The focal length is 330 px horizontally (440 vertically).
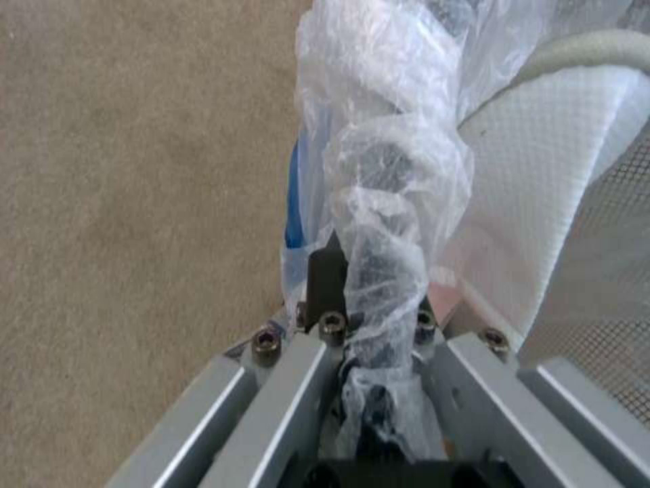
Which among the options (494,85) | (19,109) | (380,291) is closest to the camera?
(380,291)

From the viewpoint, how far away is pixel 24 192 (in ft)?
1.29

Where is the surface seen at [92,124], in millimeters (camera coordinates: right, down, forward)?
(-304, -120, 428)

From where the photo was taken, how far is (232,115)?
18.80 inches

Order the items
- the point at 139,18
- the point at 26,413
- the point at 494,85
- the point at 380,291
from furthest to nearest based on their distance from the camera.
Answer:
the point at 139,18, the point at 26,413, the point at 494,85, the point at 380,291

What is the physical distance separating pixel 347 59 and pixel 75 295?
1.314ft

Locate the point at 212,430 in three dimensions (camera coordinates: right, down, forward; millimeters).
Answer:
(-24, 30, 72)

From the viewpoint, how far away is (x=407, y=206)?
3.99 inches

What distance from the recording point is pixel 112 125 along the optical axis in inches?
17.07

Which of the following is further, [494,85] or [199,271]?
[199,271]

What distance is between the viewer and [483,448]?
7.6 cm

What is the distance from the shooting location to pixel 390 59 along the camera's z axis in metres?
0.11

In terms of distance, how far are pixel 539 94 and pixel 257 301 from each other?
35.4cm

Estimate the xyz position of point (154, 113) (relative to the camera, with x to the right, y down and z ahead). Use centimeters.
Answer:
(-23.3, -13.7, 45.1)

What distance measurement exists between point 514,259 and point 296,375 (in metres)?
0.14

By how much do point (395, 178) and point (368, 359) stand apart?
0.04 metres

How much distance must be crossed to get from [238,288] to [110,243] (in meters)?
0.16

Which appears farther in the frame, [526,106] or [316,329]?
[526,106]

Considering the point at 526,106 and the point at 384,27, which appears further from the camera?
the point at 526,106

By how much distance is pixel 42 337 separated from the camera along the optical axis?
355 mm

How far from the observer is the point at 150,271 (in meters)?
0.40

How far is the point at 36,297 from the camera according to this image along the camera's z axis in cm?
36.5

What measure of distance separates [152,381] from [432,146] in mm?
379
